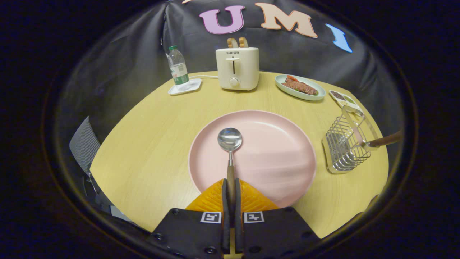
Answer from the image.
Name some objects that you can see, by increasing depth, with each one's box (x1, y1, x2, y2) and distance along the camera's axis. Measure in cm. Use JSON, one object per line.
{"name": "pink plate", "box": [188, 110, 316, 208], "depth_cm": 19.1}
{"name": "white toaster", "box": [216, 47, 259, 91], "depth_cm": 29.9}
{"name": "cooked meat", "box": [282, 77, 318, 95], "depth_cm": 31.7}
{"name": "plastic water bottle", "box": [168, 45, 189, 85], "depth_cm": 34.7}
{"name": "light green plate", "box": [275, 74, 326, 101], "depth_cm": 42.1}
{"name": "small white tray", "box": [168, 78, 202, 95], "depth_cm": 47.0}

